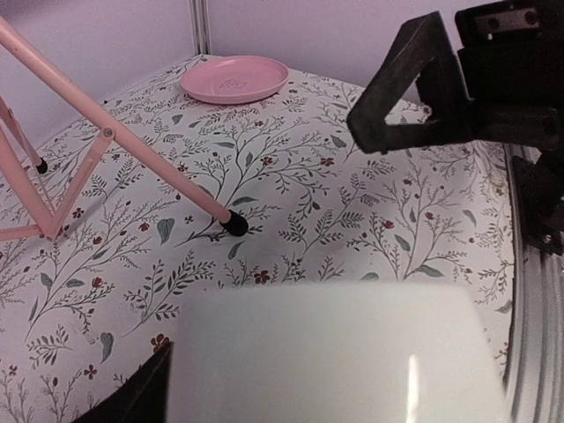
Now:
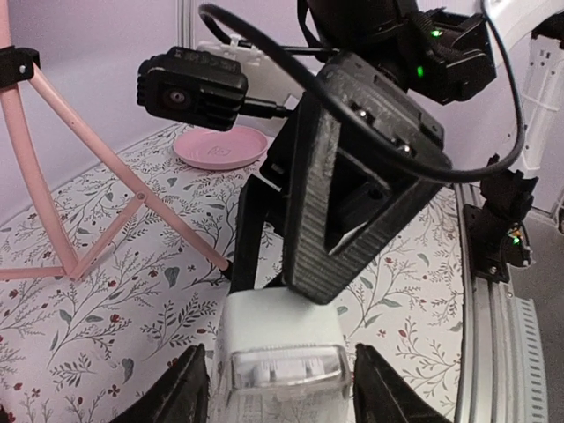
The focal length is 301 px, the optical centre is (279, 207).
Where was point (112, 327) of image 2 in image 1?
[93, 293]
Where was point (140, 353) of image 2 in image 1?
[121, 327]
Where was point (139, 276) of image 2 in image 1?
[128, 230]
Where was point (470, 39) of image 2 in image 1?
out of view
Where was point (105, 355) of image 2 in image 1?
[83, 328]
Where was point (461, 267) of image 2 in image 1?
[511, 231]
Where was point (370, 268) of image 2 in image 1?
[408, 224]
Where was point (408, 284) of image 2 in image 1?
[452, 247]
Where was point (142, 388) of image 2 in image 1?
[120, 370]
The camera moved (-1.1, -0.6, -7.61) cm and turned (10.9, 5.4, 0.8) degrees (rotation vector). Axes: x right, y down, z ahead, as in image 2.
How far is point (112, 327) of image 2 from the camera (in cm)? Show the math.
Match in image 1: (93, 293)
Lens distortion: too large to triangulate
Depth by eye ≈ 27.7 cm
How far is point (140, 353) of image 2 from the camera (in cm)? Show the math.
Match in image 1: (121, 327)
Lens distortion: too large to triangulate
Depth by eye ≈ 25.8 cm
